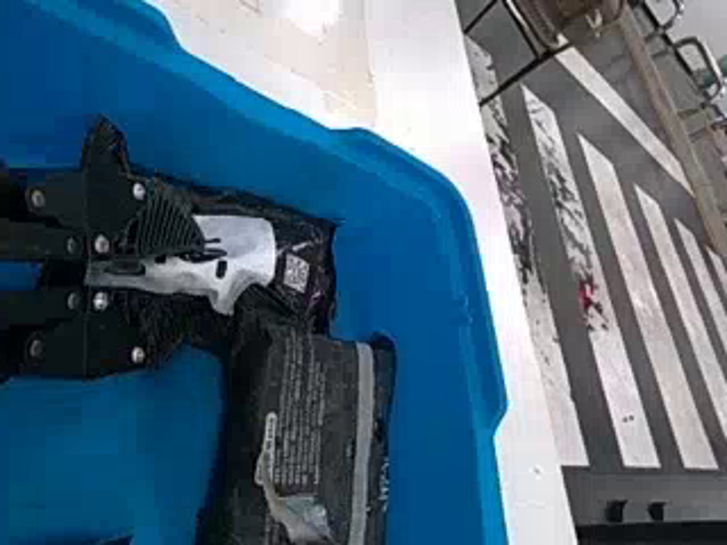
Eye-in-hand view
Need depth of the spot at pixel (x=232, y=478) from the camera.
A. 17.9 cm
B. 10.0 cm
A. 17.9 cm
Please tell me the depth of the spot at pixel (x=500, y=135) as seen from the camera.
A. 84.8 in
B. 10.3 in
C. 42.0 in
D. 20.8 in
A. 84.8 in
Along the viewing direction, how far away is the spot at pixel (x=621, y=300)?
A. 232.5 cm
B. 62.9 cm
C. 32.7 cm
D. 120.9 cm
A. 232.5 cm
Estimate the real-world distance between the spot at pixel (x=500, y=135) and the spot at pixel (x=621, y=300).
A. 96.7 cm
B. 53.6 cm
A. 96.7 cm
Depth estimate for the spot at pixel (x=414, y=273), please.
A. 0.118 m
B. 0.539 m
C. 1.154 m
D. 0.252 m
D. 0.252 m
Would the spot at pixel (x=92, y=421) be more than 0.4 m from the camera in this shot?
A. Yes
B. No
B. No
